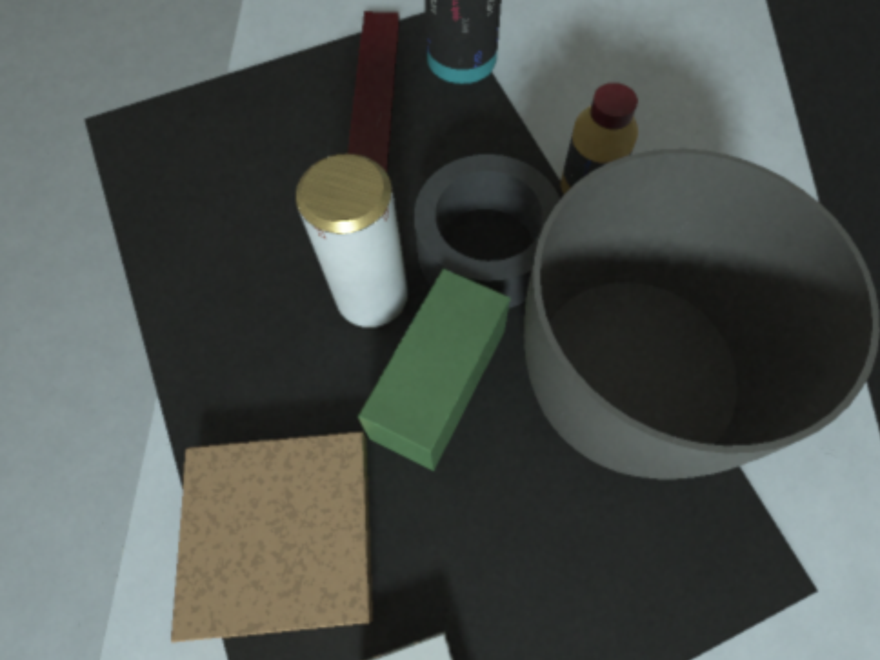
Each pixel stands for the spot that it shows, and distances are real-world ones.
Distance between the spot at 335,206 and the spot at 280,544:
204 millimeters
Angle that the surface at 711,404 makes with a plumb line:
90°
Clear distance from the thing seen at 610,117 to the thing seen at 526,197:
29 millimeters
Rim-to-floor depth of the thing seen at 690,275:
129 millimeters
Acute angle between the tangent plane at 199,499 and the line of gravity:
90°
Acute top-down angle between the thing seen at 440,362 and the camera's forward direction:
30°
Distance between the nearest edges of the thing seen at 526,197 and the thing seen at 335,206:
16 millimeters
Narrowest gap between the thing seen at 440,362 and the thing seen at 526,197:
4 millimeters
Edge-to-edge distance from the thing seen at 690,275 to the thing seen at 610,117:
57 millimeters
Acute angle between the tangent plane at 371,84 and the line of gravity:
90°
